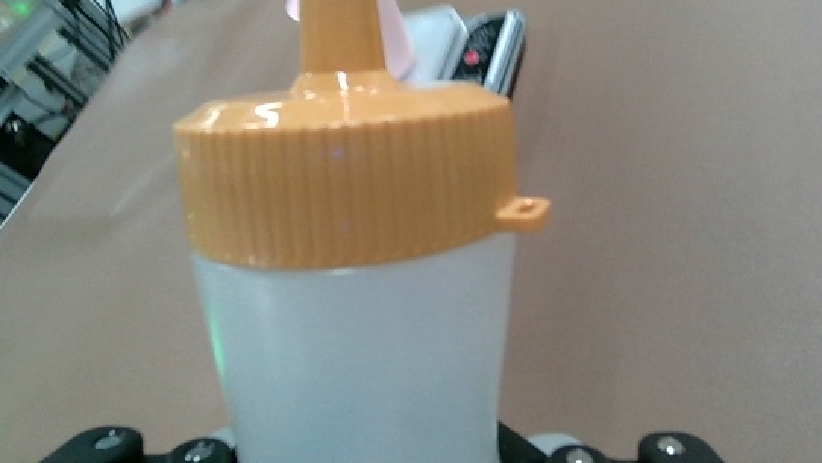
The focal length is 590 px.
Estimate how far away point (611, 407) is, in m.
0.293
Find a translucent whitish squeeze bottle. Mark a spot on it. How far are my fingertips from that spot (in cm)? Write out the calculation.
Where the fingertips would meet: pixel (403, 399), depth ≈ 16.4 cm
Translucent whitish squeeze bottle: pixel (355, 213), depth ≈ 8.3 cm
Forward = object depth - fingertip depth = 8.3 - 16.4 = -8.1 cm
Right of the fingertips ≈ -0.1 cm
Down from the fingertips ≈ -5.6 cm
Distance = √(forward² + right² + down²) = √((-8.1)² + (-0.1)² + (-5.6)²) = 9.8 cm
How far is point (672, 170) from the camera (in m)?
0.359
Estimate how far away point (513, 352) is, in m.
0.333
